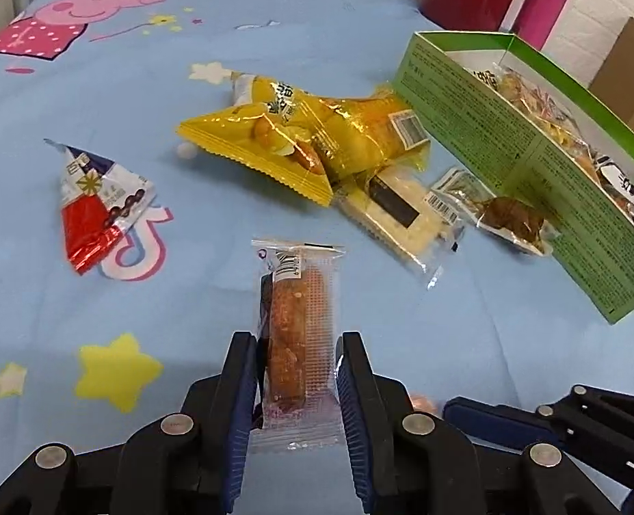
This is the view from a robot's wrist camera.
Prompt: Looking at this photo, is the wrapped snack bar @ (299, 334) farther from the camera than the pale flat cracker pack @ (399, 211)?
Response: No.

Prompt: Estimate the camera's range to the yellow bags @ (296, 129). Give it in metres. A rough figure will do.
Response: 0.23 m.

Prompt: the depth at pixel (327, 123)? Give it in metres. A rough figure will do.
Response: 0.23 m.

